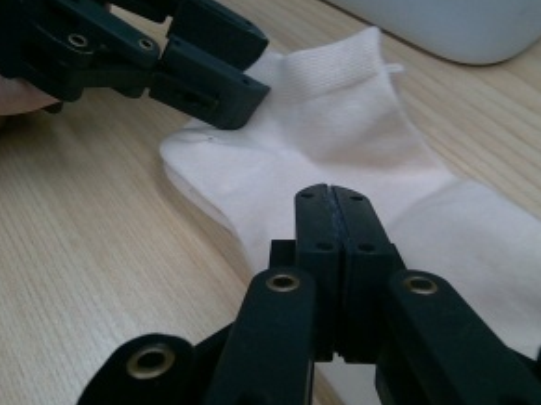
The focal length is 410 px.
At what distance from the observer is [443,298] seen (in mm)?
62

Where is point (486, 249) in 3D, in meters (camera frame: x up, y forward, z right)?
(-0.012, 0.102, 0.056)

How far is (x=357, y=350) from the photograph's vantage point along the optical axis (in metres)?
0.073

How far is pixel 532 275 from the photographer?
0.095 meters

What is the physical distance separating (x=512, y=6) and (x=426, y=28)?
0.036 meters

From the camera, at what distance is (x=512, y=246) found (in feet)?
0.324

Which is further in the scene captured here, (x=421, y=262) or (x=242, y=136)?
(x=242, y=136)

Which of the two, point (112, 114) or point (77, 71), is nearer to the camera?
point (77, 71)

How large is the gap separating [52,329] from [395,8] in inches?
7.39

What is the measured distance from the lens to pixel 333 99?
129mm

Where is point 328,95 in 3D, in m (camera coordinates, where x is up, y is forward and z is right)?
(0.035, 0.130, 0.019)

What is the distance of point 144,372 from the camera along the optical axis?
0.053 metres

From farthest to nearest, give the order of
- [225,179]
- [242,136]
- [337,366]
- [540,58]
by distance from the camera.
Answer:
1. [540,58]
2. [242,136]
3. [225,179]
4. [337,366]

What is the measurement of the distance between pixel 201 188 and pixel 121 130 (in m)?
0.066

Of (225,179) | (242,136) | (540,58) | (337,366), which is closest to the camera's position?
(337,366)

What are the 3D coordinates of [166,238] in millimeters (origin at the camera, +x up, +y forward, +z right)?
(-13, 149, -37)

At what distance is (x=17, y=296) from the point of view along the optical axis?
14.4 centimetres

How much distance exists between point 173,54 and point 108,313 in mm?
89

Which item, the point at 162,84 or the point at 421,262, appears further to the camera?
the point at 162,84

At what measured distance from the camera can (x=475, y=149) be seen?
153mm

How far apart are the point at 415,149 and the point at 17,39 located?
4.81 inches

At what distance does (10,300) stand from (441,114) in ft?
0.580

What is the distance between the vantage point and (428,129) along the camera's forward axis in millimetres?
161
